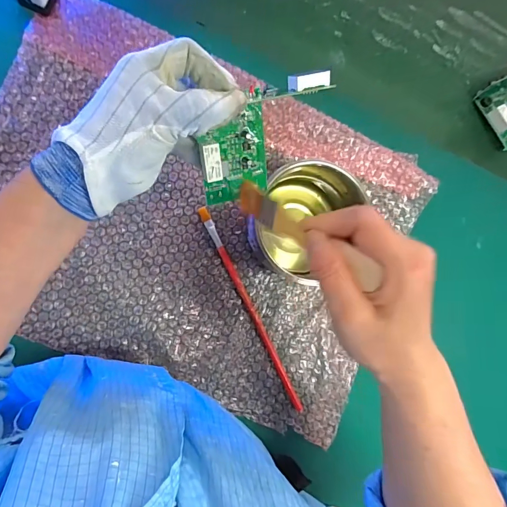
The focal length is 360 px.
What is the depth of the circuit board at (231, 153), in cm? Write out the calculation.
Opposite edges: (260, 102), (208, 205)
True size across the view: about 9.3 cm
Size in the image = sqrt((260 - 208)^2 + (205 - 102)^2) = 115 px
Depth = focal length * true size / size in the image = 360 * 9.3 / 115 = 29.1 cm
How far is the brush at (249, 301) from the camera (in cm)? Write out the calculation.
Opposite edges: (201, 207), (299, 411)
True size across the view: about 25.2 cm
Size in the image = sqrt((299 - 201)^2 + (411 - 207)^2) = 226 px
Depth = focal length * true size / size in the image = 360 * 25.2 / 226 = 40.1 cm
